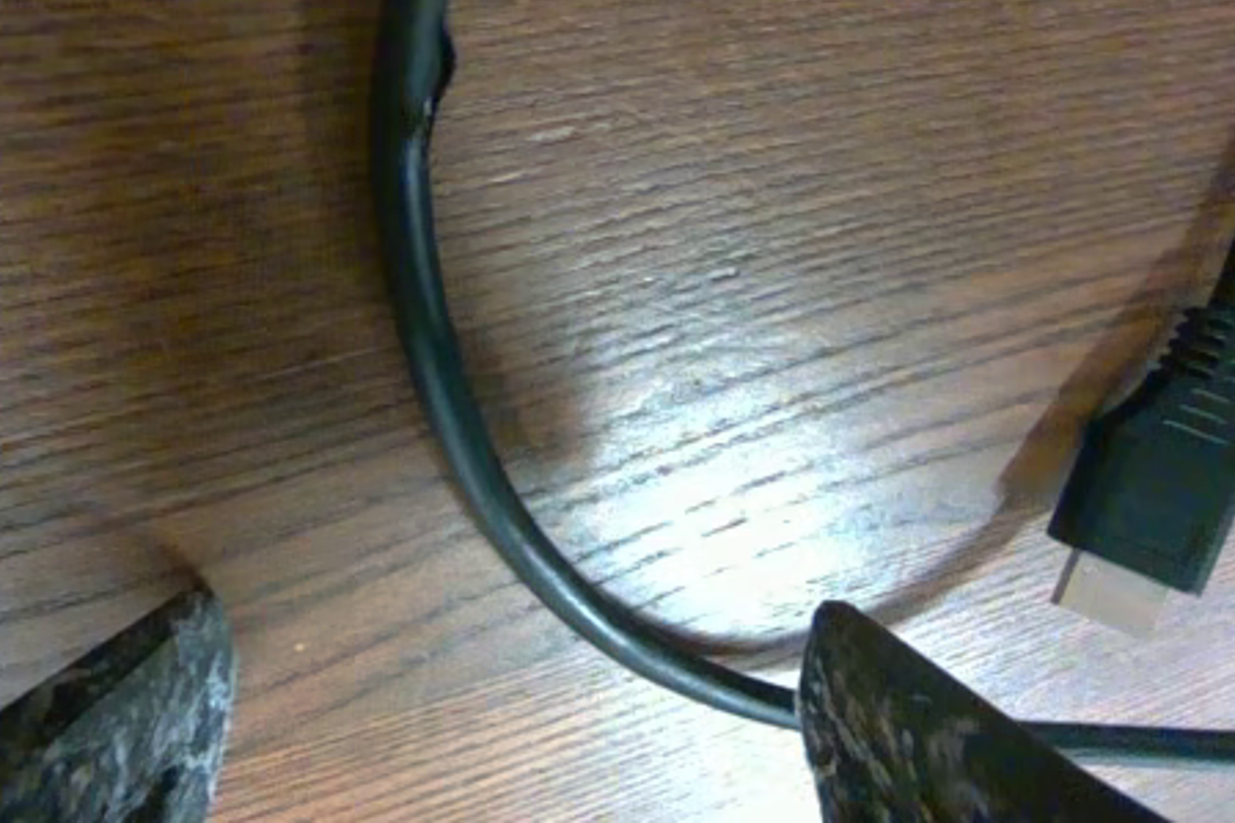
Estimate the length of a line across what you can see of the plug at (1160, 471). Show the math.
True size ~ 5.7 cm
Edges: (1101, 621), (1225, 312)
Apparent size = sqrt((1225 - 1101)**2 + (621 - 312)**2) = 333 px
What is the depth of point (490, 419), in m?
0.10
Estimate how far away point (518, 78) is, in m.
0.09
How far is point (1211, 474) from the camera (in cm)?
13.6
